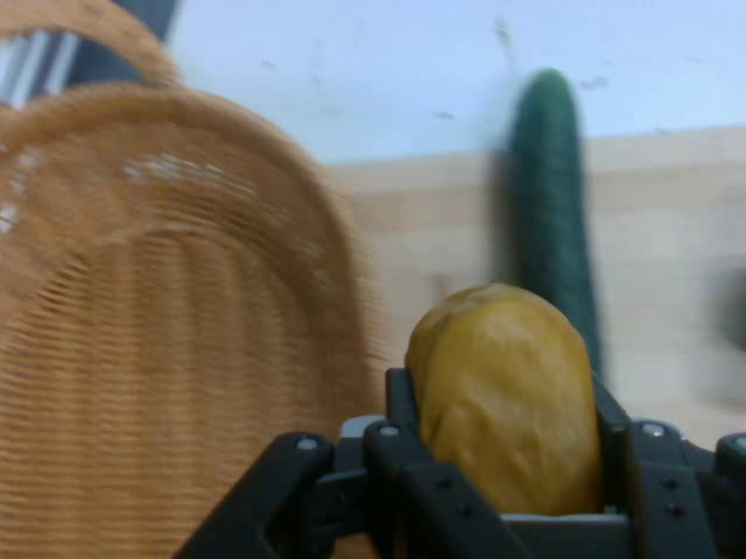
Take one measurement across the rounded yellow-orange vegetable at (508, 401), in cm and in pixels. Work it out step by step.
Actual size ≈ 3.7 cm
Edge pixels: (419, 413), (593, 391)
Size in pixels = sqrt((593 - 419)^2 + (413 - 391)^2) = 175 px
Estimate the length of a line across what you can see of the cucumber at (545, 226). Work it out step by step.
Actual size ≈ 3.5 cm
Edge pixels: (513, 230), (585, 222)
Size in pixels = sqrt((585 - 513)^2 + (230 - 222)^2) = 72 px
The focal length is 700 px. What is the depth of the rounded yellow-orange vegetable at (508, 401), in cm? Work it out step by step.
Distance = focal length * actual size / size in pixels = 700 * 3.7 / 175 = 14.8 cm
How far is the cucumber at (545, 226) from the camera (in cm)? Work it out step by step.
Distance = focal length * actual size / size in pixels = 700 * 3.5 / 72 = 34.0 cm
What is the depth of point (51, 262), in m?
0.38
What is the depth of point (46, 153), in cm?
35.7
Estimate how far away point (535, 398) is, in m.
0.14
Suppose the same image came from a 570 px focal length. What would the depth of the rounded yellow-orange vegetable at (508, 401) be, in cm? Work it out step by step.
Distance = focal length * actual size / size in pixels = 570 * 3.7 / 175 = 12.1 cm
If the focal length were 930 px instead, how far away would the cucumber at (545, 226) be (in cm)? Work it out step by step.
Distance = focal length * actual size / size in pixels = 930 * 3.5 / 72 = 45.2 cm
